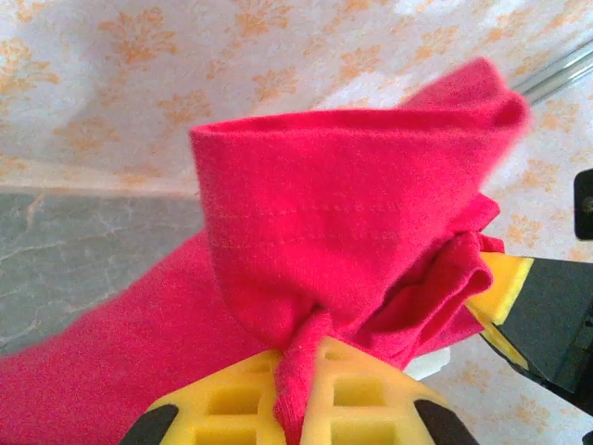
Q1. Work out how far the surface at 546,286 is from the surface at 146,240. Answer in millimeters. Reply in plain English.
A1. A string stretched from the surface at 546,286 to the surface at 146,240 would measure 407 millimeters.

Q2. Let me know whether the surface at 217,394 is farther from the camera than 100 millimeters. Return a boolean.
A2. false

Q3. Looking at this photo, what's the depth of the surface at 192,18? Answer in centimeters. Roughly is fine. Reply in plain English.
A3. From the lens, the surface at 192,18 is about 27 centimeters away.

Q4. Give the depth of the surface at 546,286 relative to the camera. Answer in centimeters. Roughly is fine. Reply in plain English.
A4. The camera sees the surface at 546,286 at a depth of 16 centimeters.

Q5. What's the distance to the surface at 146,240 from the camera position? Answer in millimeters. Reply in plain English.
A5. The z-distance from the camera to the surface at 146,240 is 445 millimeters.

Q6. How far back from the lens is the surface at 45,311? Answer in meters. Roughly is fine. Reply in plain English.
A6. The camera sees the surface at 45,311 at a depth of 0.34 meters.

